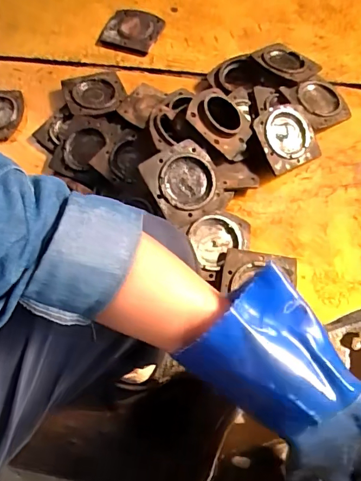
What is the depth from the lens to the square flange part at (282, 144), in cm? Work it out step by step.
Opposite edges: (271, 107), (299, 166)
Physical size parallel to the image plane ≈ 14.5 cm
Size in the image = √((299 − 271)² + (166 − 107)²) = 65 px
Focal length ≈ 430 px
Depth = focal length × physical size ÷ size in the image = 430 × 14.5 ÷ 65 = 95.9 cm
